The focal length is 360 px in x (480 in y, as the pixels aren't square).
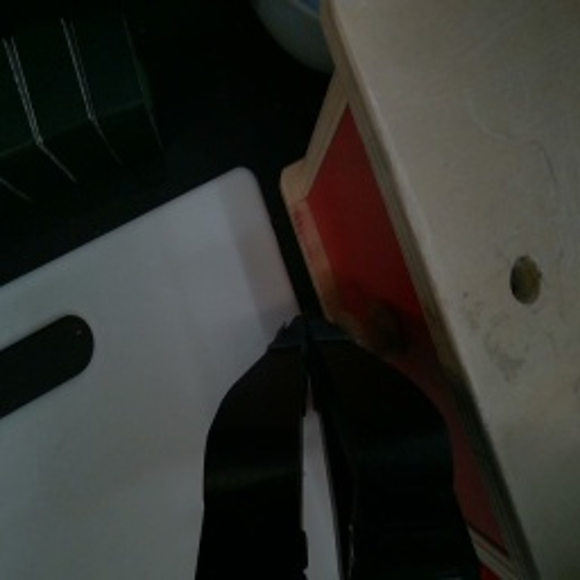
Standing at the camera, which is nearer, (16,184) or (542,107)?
(542,107)

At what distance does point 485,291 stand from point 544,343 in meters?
0.018

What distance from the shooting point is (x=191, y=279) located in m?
0.182

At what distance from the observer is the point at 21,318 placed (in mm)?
165

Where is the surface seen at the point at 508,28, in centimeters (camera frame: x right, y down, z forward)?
(5.5, -4.9, 8.8)

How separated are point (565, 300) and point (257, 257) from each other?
13.5cm

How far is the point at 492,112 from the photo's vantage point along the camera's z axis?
85 mm

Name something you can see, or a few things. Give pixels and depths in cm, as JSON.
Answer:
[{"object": "wooden box", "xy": [451, 137], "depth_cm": 8.3}]

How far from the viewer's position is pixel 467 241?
8.2 cm

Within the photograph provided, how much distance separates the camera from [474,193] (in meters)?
0.083

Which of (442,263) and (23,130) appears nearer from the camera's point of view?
(442,263)

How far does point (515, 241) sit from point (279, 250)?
0.123 m

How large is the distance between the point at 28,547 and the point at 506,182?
21.3 cm

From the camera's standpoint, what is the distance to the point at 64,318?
169mm

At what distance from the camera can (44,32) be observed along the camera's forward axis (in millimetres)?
148

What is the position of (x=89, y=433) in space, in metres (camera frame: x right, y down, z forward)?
(-0.095, 0.051, 0.167)

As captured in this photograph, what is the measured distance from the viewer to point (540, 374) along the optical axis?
8.3cm

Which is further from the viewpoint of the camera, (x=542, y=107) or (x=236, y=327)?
(x=236, y=327)
